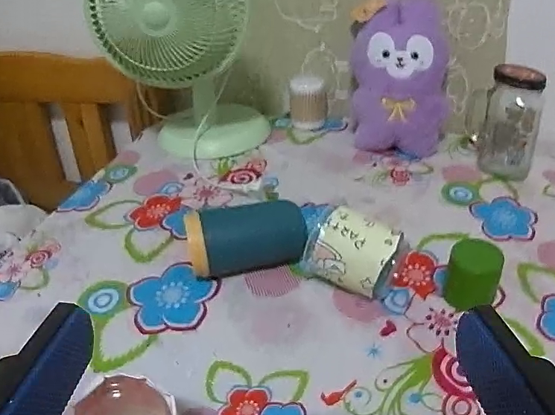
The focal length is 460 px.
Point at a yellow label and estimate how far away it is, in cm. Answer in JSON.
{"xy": [353, 250], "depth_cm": 36.5}
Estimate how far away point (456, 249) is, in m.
0.371
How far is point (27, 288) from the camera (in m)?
0.407
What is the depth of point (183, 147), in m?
0.647
